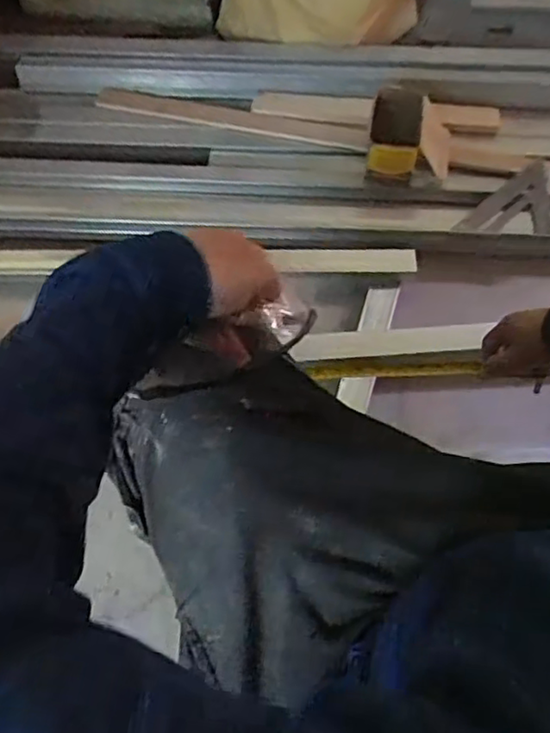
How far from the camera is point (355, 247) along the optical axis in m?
1.056

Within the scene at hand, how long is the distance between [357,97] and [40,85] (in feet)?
1.893

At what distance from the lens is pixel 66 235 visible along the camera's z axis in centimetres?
110.6

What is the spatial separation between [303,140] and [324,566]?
2.869ft

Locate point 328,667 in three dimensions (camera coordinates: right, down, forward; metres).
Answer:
(0.038, 0.214, 0.457)

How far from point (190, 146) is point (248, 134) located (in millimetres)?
105

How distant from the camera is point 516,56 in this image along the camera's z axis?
1.146m

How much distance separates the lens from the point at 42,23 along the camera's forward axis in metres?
1.419

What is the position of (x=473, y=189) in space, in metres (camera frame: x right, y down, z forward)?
(0.326, -0.290, 1.072)

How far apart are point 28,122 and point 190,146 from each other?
12.07 inches

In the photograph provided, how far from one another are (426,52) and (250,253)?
969mm

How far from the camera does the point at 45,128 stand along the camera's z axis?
1196 millimetres

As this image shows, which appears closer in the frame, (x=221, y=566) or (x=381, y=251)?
(x=221, y=566)

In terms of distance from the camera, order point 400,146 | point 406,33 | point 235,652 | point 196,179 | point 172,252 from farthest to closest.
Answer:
point 406,33, point 196,179, point 400,146, point 235,652, point 172,252

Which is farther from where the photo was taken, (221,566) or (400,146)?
(400,146)

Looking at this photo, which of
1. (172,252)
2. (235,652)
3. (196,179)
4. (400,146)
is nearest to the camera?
(172,252)

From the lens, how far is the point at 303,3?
1109 millimetres

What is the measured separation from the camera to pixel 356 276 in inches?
40.66

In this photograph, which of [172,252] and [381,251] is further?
[381,251]

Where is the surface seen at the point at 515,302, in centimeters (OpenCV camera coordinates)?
(39.0, -10.4, 105.6)

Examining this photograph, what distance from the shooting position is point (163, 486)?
50.6cm

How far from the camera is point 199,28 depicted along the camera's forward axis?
4.382ft

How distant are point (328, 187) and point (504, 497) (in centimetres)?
74.3
